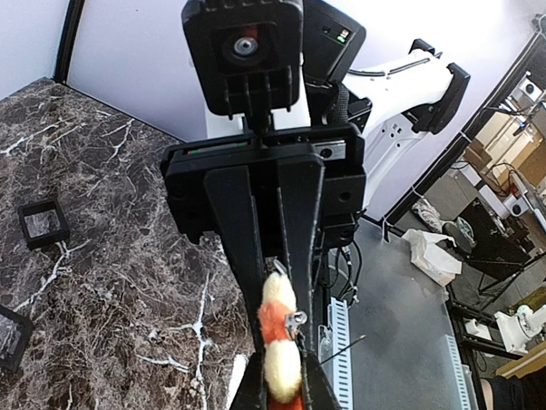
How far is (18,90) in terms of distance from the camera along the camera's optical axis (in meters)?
0.524

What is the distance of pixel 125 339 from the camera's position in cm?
34.6

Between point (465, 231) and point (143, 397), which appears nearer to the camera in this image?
point (143, 397)

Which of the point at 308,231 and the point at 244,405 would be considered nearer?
the point at 244,405

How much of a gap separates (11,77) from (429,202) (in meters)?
3.855

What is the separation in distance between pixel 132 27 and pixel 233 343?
698 millimetres

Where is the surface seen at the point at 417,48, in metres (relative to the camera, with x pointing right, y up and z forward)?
(0.198, 0.213, 0.357)

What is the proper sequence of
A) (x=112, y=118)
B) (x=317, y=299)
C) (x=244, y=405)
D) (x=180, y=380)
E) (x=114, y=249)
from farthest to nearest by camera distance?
(x=112, y=118) > (x=317, y=299) > (x=114, y=249) > (x=180, y=380) > (x=244, y=405)

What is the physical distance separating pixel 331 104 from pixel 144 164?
46.9cm

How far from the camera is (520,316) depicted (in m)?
0.743

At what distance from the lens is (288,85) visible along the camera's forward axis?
0.108 meters

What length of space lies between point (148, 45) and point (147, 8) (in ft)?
0.299

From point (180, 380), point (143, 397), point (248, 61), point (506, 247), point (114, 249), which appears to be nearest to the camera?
point (248, 61)

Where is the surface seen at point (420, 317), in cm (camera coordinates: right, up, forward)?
(35.7, -27.3, 66.3)

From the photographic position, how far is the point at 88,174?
1.619 ft

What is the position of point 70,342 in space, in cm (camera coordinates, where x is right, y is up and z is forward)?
(-25.0, -17.0, 30.2)

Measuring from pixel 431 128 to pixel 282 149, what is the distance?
0.372m

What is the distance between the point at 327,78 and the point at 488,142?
407.2cm

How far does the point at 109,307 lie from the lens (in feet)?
1.190

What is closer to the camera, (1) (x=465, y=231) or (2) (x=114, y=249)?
(2) (x=114, y=249)

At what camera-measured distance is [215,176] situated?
0.129m

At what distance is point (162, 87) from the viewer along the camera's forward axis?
0.685 meters

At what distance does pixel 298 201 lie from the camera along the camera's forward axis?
121 mm
